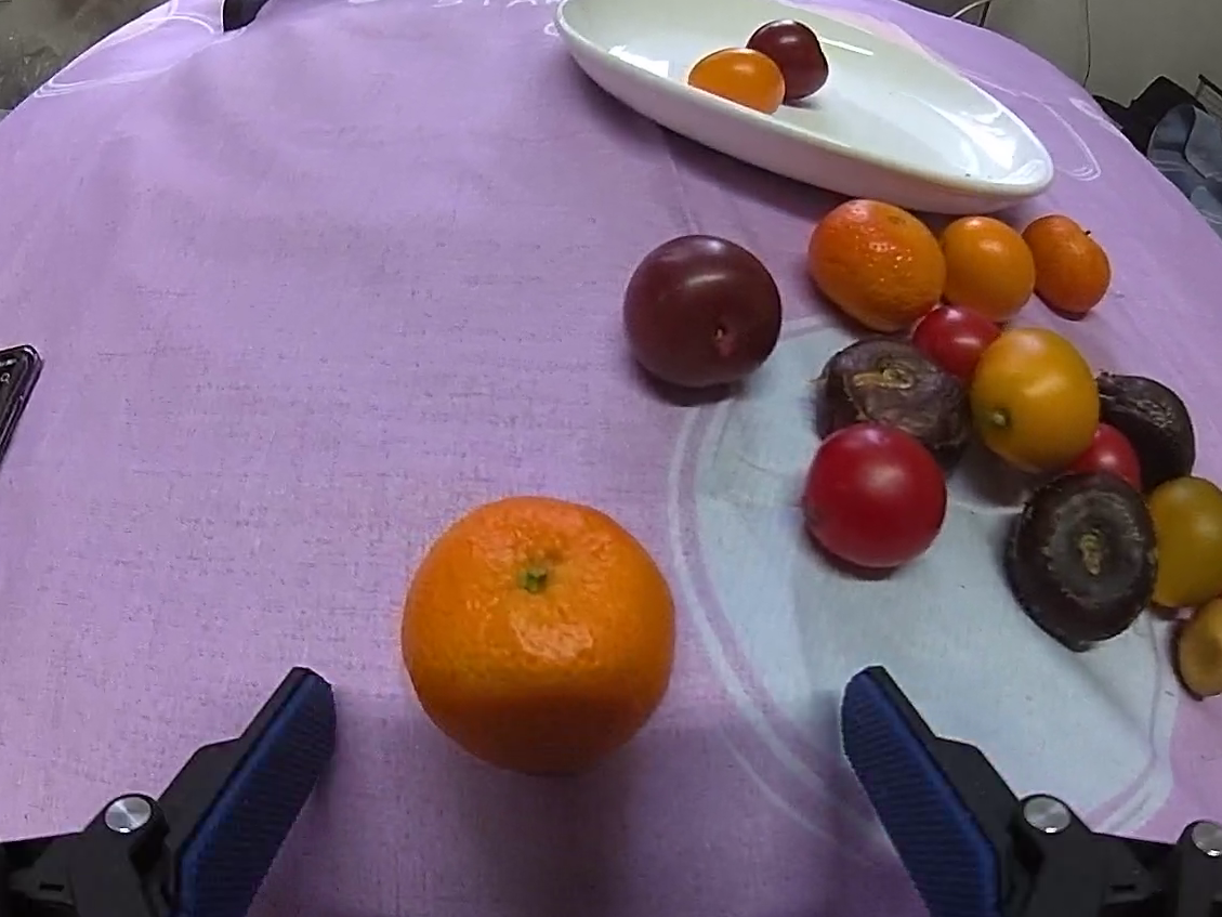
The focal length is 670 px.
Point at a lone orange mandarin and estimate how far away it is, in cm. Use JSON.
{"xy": [537, 629], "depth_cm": 9.2}
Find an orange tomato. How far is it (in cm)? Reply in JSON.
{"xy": [736, 78], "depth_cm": 22.9}
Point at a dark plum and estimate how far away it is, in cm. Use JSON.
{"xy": [789, 57], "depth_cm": 26.0}
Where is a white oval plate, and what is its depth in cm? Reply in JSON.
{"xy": [909, 130], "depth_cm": 28.5}
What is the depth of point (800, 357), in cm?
17.9
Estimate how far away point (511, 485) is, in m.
0.15
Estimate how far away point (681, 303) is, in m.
0.15
